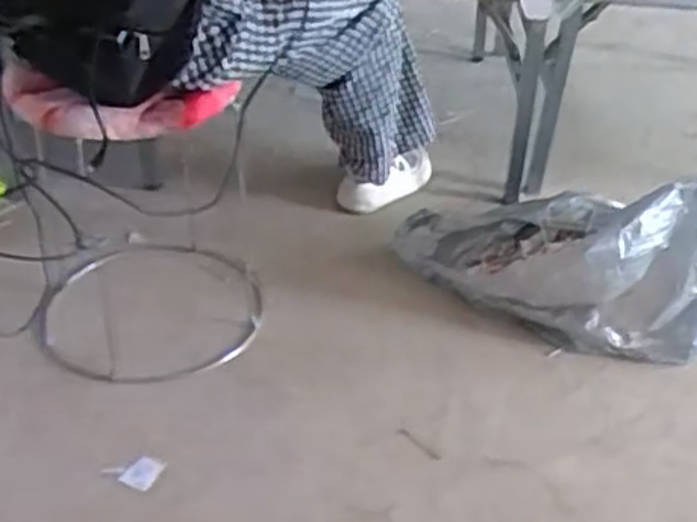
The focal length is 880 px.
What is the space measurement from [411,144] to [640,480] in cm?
79.5

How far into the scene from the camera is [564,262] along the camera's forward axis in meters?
1.411

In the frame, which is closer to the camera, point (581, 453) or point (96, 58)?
point (96, 58)

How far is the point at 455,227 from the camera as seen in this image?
1.606 metres

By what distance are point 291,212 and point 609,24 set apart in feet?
3.554

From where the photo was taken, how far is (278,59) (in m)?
1.278

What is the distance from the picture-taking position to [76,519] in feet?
3.748

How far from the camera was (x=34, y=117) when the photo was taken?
117.4cm

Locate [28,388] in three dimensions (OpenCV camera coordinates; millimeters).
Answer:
(-476, 190, 1357)

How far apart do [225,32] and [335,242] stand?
1.795ft

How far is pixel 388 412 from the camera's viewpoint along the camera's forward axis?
1.283 m

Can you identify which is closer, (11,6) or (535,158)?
(11,6)

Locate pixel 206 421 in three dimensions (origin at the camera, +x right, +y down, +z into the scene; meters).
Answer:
(-0.205, 0.235, 1.307)

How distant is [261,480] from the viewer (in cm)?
120.6

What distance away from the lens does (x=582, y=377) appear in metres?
1.407

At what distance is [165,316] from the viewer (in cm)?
148.0

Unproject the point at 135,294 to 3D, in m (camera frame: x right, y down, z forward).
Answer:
(-0.357, 0.057, 1.523)

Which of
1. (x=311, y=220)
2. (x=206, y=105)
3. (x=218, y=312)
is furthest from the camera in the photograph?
(x=311, y=220)

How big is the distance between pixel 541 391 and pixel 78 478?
68.5cm

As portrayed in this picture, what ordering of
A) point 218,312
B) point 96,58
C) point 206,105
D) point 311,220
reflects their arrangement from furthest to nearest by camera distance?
point 311,220 → point 218,312 → point 206,105 → point 96,58

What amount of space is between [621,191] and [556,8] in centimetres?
67.3

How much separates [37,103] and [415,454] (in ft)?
2.275
